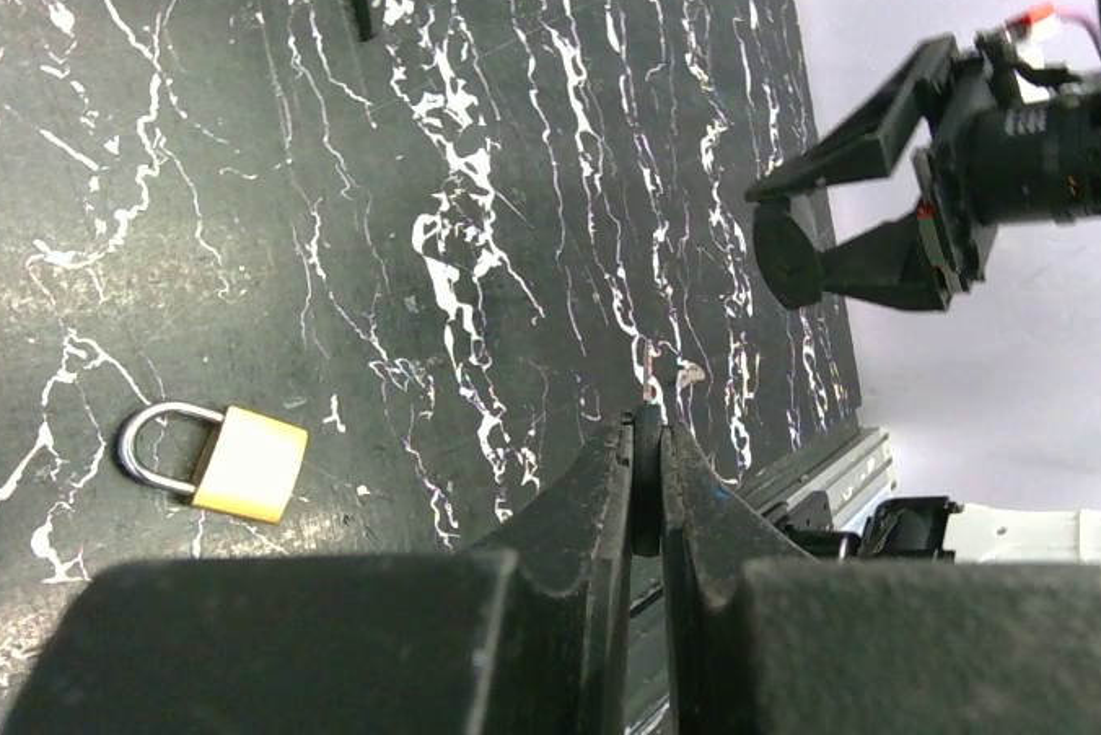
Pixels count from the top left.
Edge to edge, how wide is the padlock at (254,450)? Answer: ~1.3 inches
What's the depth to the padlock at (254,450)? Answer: ~10.0 inches
